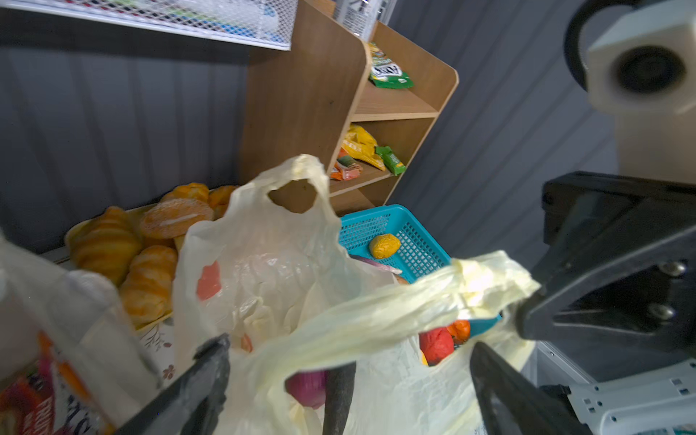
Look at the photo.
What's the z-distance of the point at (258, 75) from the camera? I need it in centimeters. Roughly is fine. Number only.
45
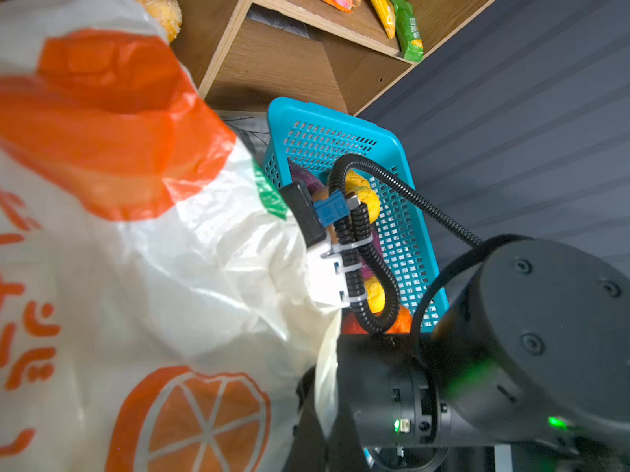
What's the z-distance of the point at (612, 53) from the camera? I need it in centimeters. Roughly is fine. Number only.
34
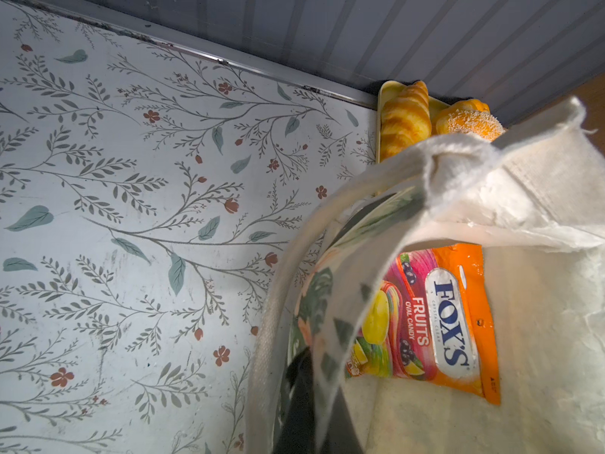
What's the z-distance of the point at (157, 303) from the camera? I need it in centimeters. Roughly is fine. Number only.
26
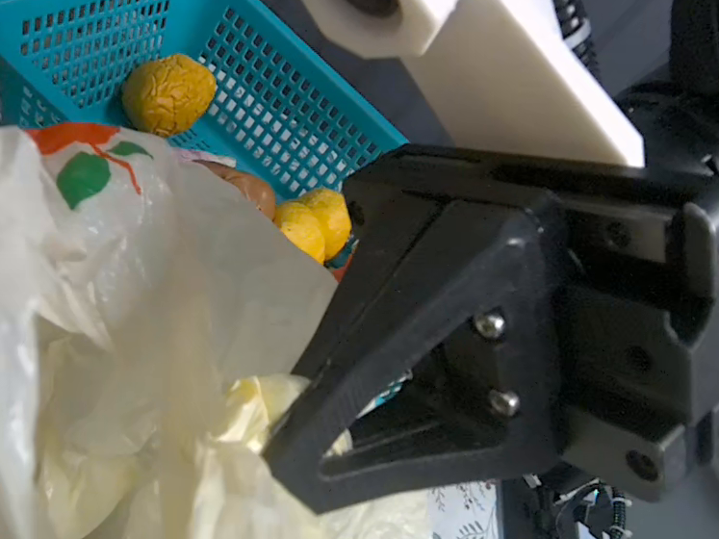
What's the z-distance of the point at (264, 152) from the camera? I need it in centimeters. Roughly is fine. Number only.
58
